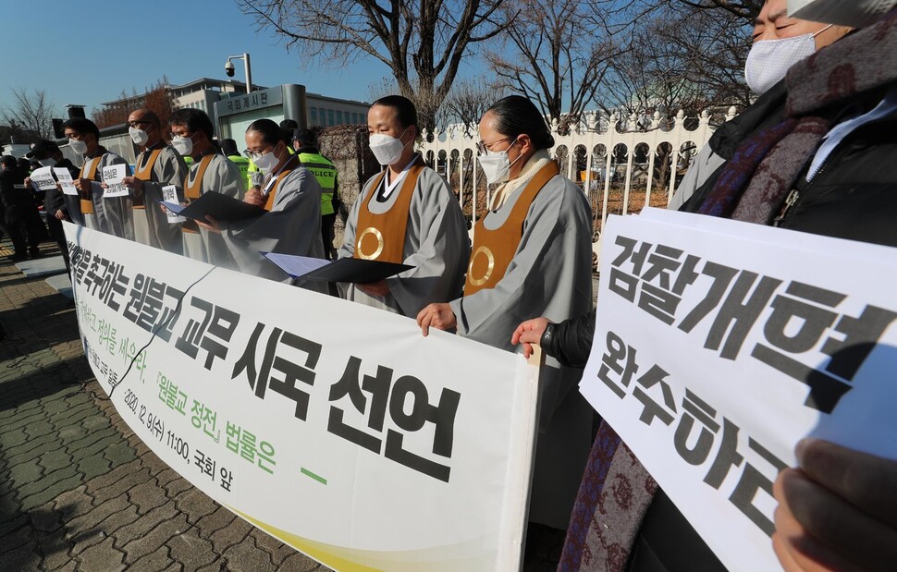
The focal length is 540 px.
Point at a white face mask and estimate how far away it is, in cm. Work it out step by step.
Pixel: (776, 60)
Endpoints: (744, 79), (827, 28)
Apparent span = √((827 - 744)² + (79 - 28)²) = 97 px
Physical span ≈ 15.3 cm
Distance = focal length × physical span / apparent span = 540 × 15.3 / 97 = 85.2 cm
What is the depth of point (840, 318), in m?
0.504
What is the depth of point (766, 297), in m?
0.556
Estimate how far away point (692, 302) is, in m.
0.614
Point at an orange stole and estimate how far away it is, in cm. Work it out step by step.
Pixel: (502, 237)
Endpoints: (465, 295), (552, 161)
Apparent span = √((552 - 465)² + (295 - 161)²) = 160 px
Physical span ≈ 39.2 cm
Distance = focal length × physical span / apparent span = 540 × 39.2 / 160 = 132.3 cm
